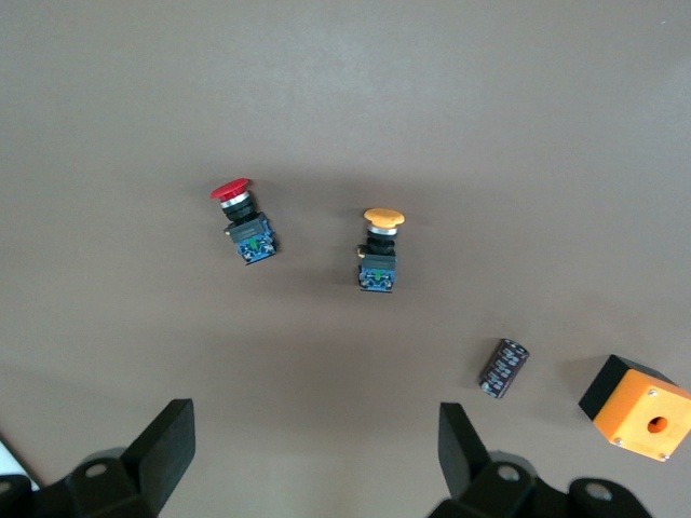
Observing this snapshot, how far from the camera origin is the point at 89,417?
49.5cm

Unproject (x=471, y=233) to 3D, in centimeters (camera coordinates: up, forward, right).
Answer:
(2.8, 43.4, 12.8)

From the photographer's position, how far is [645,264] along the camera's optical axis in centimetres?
44.8

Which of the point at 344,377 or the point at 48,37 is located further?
the point at 344,377

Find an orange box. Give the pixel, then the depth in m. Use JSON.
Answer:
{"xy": [638, 408], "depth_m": 0.430}

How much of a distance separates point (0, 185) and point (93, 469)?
0.43 m

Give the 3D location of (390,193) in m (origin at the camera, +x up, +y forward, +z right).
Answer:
(0.067, 0.419, 0.042)

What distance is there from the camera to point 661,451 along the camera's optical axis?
0.45 m

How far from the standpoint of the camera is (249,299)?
0.45 m

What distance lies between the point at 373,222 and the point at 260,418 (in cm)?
27.7

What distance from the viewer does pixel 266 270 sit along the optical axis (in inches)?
17.39

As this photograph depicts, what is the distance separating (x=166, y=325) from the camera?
459 millimetres

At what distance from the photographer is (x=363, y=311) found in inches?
18.07

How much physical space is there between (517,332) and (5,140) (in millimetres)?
559

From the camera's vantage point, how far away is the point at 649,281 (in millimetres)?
454

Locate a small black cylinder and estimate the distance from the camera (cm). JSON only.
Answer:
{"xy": [502, 366], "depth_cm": 45.8}

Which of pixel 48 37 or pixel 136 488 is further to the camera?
pixel 48 37

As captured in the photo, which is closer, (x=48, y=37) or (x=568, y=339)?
(x=48, y=37)
